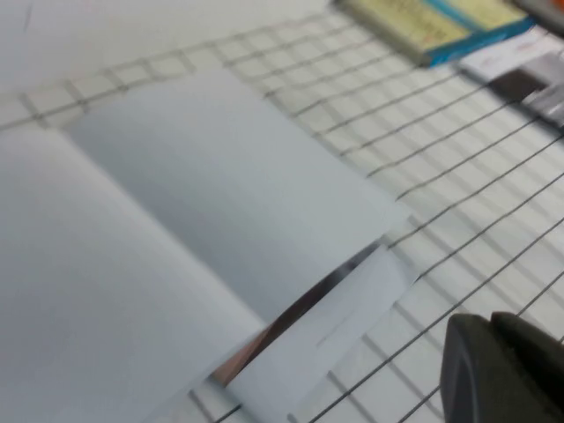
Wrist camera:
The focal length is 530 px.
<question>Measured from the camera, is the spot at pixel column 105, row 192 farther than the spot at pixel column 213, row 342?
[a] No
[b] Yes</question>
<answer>b</answer>
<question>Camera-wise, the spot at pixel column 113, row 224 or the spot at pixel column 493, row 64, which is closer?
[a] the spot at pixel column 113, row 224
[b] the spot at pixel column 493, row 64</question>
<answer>a</answer>
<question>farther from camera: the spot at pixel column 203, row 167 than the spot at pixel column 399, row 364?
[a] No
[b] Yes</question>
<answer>b</answer>
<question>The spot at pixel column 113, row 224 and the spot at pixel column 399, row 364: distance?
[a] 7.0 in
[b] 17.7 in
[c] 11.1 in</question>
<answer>c</answer>
